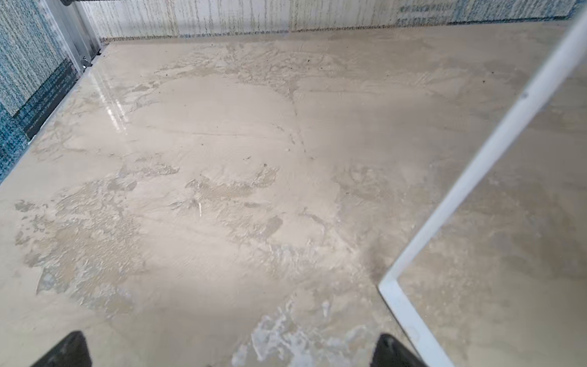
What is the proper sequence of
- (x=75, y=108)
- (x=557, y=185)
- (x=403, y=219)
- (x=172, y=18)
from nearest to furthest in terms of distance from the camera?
(x=403, y=219) < (x=557, y=185) < (x=75, y=108) < (x=172, y=18)

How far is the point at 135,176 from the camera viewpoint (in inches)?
8.62

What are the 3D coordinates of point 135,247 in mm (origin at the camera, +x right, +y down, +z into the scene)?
(-110, 42, 180)

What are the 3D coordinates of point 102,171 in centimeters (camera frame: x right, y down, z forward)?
(-16.6, -1.0, 21.9)

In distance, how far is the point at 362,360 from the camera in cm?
15.7

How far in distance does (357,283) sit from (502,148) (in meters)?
0.109

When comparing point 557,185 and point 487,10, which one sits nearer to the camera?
point 557,185

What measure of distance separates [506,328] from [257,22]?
15.05 inches

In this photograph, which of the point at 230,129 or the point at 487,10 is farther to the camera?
the point at 487,10

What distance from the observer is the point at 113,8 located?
13.89 inches

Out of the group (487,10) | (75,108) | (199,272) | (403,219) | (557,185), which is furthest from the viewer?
(487,10)

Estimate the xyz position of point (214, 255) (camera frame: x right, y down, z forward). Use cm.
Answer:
(-5.4, 4.5, 18.3)

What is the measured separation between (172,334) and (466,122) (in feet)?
0.909

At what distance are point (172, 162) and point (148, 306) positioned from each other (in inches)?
4.50

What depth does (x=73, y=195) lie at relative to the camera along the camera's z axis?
0.662 ft

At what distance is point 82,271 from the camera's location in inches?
6.55

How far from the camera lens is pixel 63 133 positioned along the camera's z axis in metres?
0.246

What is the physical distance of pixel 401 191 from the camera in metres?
0.227

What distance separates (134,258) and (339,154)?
0.175m

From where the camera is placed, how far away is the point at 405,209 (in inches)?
8.56

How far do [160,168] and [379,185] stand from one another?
0.576ft

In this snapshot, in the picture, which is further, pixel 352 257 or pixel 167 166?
pixel 167 166

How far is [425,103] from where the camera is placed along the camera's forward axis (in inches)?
11.51
